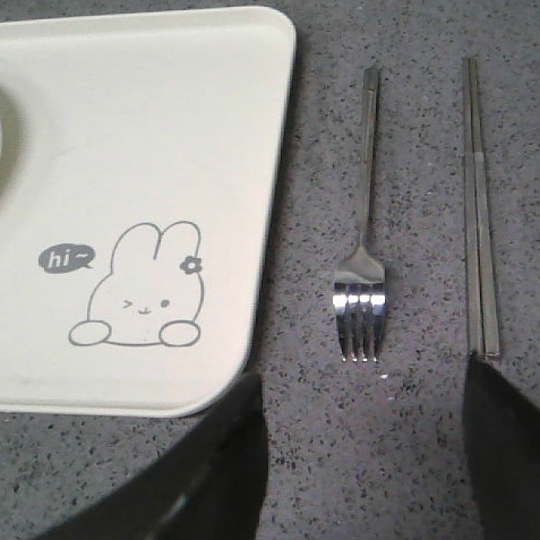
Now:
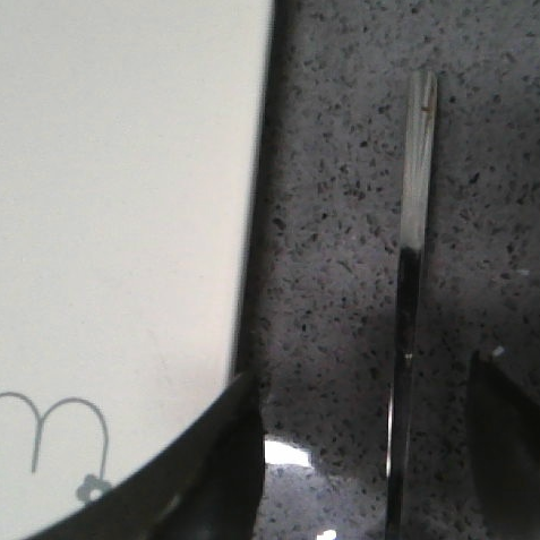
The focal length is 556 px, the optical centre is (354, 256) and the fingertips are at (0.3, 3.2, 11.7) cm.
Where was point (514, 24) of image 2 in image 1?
[415, 48]
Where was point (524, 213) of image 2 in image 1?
[425, 120]
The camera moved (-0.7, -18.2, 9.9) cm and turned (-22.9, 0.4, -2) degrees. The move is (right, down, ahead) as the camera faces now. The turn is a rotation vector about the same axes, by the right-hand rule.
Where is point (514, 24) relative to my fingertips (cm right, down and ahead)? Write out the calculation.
In image 1: (415, 48)
Lens distortion: small
With the camera's turn undone = (415, 48) rotated by (22.9, -0.4, 2) degrees = (442, -266)
Shift in y = -266 - 24 = -290 px
Pixels from centre = -266 - 256 = -522 px
Depth = (focal length · move down - pixels from centre · move ahead) / shift = (556 · (-18.2) - (-522) · 9.9) / (-290) = (-10119.2 - (-5167.8)) / (-290) = -4951.4 / (-290) = 17.1 cm
Right of the camera = (x - centre x) · depth / focal length = (514 - 354) · 17.1 / 556 = 4.9 cm
Down from the camera = (y - centre y) · depth / focal length = (24 - 256) · 17.1 / 556 = -7.1 cm
Offset = (right, down, depth) - fingertips = (4.9, -7.1, 17.1) - (0.3, 3.2, 11.7) = (4.6, -10.3, 5.4) cm
Is that point where the fingertips would close? no
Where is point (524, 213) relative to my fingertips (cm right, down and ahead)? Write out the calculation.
In image 1: (425, 120)
Lens distortion: small
With the camera's turn undone = (425, 120) rotated by (22.9, -0.4, 2) degrees = (446, -154)
Shift in y = -154 - 213 = -367 px
Pixels from centre = -154 - 256 = -410 px
Depth = (focal length · move down - pixels from centre · move ahead) / shift = (556 · (-18.2) - (-410) · 9.9) / (-367) = (-10119.2 - (-4059)) / (-367) = -6060.2 / (-367) = 16.5 cm
Right of the camera = (x - centre x) · depth / focal length = (524 - 354) · 16.5 / 556 = 5.0 cm
Down from the camera = (y - centre y) · depth / focal length = (213 - 256) · 16.5 / 556 = -1.3 cm
Offset = (right, down, depth) - fingertips = (5.0, -1.3, 16.5) - (0.3, 3.2, 11.7) = (4.7, -4.5, 4.8) cm
Is that point where the fingertips would close? no
